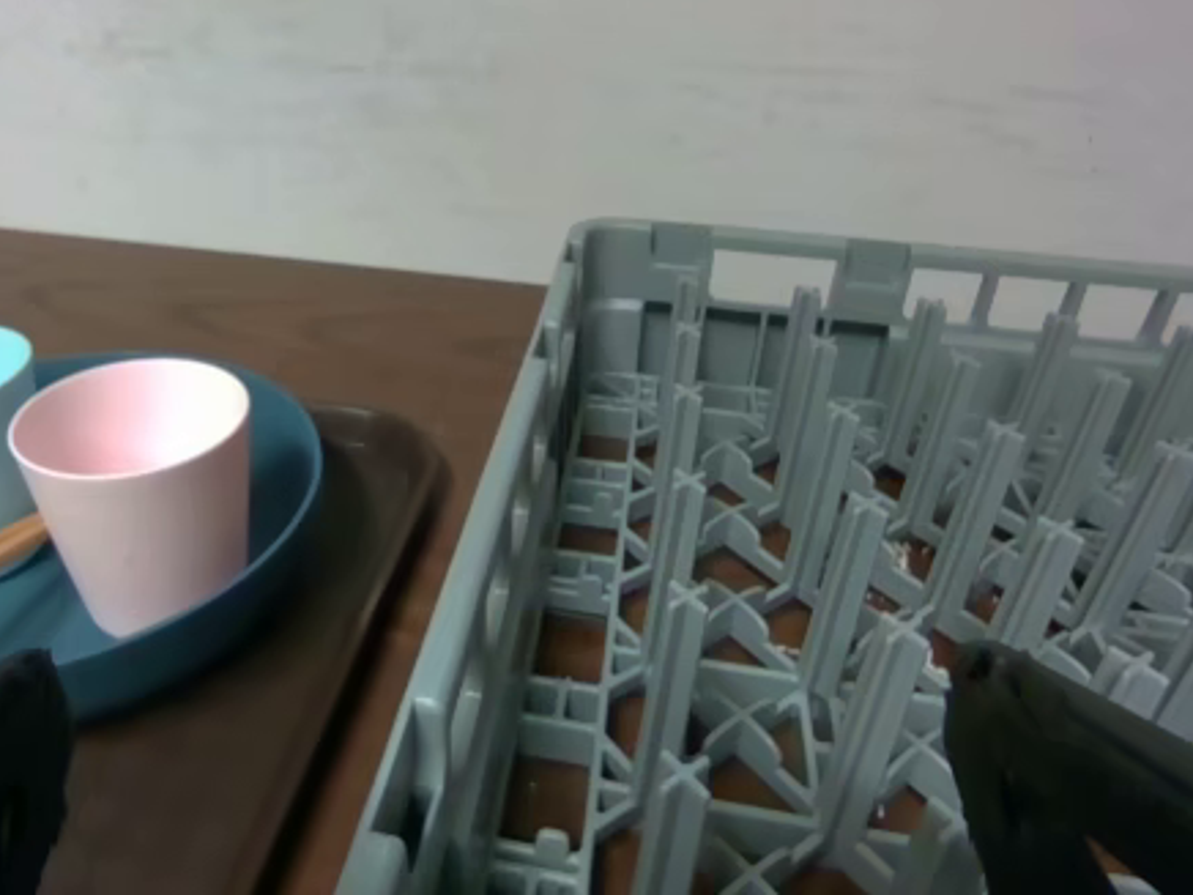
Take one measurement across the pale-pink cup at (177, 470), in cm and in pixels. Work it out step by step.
True size ≈ 6.7 cm
Opposite edges: (50, 528), (247, 439)
Apparent size = √((247 − 50)² + (528 − 439)²) = 216 px
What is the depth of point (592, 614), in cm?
34.3
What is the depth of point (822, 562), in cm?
34.1
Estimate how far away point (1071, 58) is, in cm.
49.4
